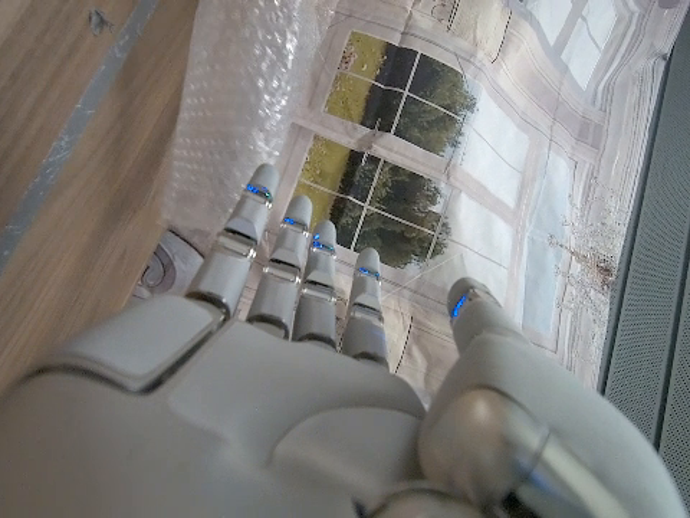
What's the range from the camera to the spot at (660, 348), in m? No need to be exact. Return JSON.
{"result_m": 1.26}

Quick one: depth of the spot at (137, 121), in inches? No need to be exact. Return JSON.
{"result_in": 12}

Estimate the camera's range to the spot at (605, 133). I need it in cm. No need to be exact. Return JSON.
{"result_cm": 78}

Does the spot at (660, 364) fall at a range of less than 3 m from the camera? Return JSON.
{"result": true}

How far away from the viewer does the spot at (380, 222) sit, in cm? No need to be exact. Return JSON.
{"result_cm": 57}

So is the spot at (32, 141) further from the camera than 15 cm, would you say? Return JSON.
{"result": true}

